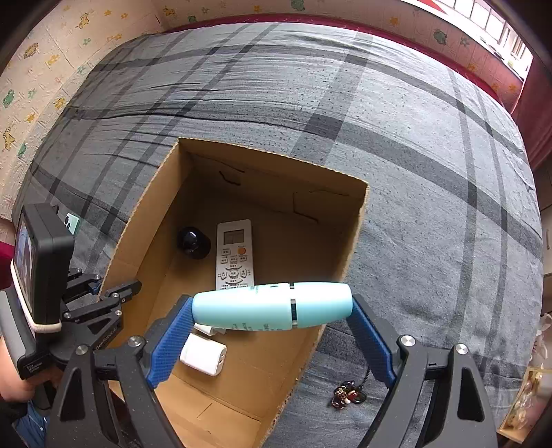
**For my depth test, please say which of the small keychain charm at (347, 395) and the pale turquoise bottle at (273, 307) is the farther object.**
the small keychain charm

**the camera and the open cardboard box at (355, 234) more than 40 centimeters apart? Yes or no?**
no

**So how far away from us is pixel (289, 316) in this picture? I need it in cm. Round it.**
approx. 10 centimeters

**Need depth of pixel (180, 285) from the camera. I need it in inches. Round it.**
approx. 11 inches

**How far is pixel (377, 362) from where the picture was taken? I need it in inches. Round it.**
approx. 3 inches

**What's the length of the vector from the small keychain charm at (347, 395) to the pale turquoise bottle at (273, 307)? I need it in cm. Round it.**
approx. 22 centimeters

